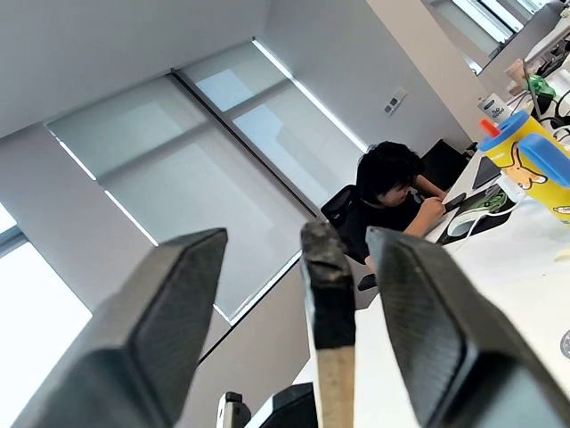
* **distance from camera to the spot at pixel 487,174:** 96.2 centimeters.
* **deeper of the spot at pixel 452,214 and the spot at pixel 184,295:** The spot at pixel 452,214.
* **camera range to the spot at pixel 334,359:** 7.0 centimeters.
